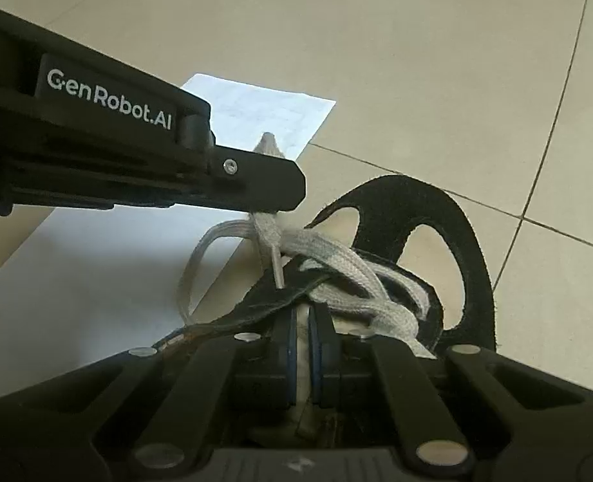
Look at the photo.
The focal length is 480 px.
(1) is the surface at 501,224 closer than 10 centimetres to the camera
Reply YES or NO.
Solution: NO.
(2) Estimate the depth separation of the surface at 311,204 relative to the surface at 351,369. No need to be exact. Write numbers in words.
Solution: Eighteen centimetres.
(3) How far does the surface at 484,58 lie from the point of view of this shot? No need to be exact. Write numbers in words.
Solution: Thirty-three centimetres.
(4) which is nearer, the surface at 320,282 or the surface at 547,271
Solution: The surface at 320,282.
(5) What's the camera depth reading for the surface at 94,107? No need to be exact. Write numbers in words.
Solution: Nine centimetres.
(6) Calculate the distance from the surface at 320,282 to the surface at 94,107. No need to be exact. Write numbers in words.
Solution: Eight centimetres.
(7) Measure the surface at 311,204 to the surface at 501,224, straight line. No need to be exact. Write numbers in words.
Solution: Eleven centimetres.
